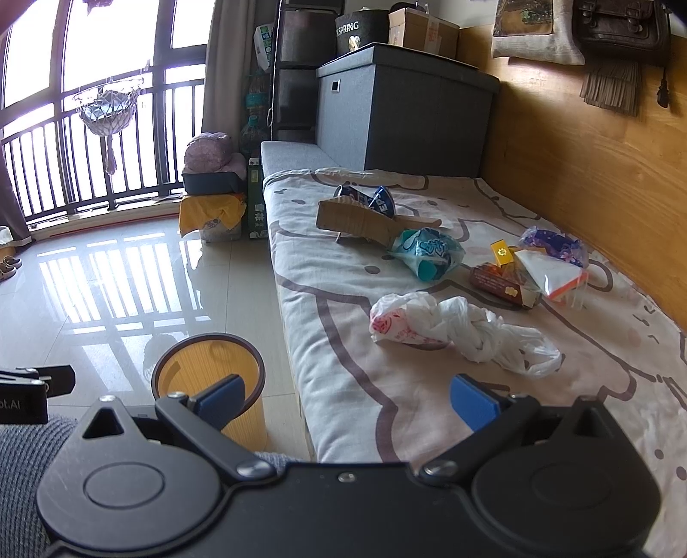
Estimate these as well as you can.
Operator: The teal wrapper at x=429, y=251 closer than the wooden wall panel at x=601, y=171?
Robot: Yes
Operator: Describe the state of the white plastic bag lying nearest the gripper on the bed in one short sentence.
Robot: The white plastic bag is crumpled.
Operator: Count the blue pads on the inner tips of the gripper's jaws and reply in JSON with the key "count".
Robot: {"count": 2}
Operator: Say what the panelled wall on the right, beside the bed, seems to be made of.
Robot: Wood or wood-effect panelling
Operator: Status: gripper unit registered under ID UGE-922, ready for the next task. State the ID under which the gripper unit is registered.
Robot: UGE-922
